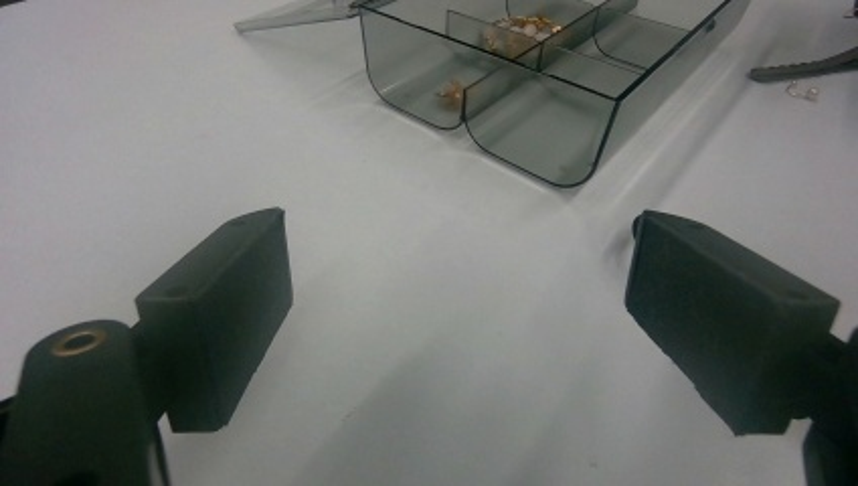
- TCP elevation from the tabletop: 3 centimetres
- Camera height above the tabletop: 12 centimetres
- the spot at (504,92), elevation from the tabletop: 3 centimetres
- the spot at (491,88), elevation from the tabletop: 3 centimetres
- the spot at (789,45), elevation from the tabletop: 0 centimetres
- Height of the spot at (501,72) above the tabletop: 4 centimetres
